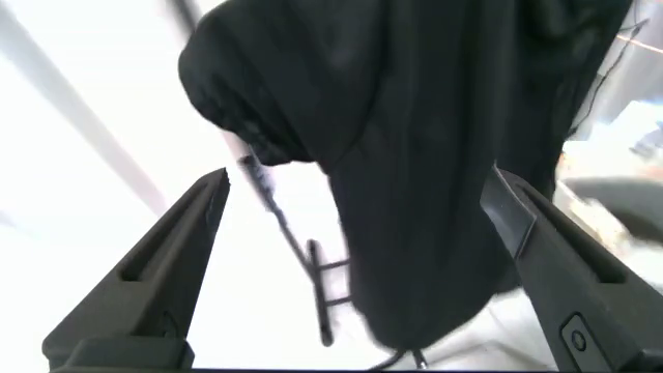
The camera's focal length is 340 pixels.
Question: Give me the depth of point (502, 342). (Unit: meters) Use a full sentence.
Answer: Point (502, 342) appears at a camera distance of 1.067 m.

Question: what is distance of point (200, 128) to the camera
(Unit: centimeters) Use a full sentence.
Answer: The depth of point (200, 128) is 106.7 cm.

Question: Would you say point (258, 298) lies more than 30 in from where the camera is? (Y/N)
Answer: Y

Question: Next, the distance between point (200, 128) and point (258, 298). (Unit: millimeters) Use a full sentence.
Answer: The distance separating point (200, 128) and point (258, 298) is roughly 639 mm.

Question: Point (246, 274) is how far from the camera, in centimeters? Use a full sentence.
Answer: Looking through the camera, point (246, 274) is about 130.3 cm away.

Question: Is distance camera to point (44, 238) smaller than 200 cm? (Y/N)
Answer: Y

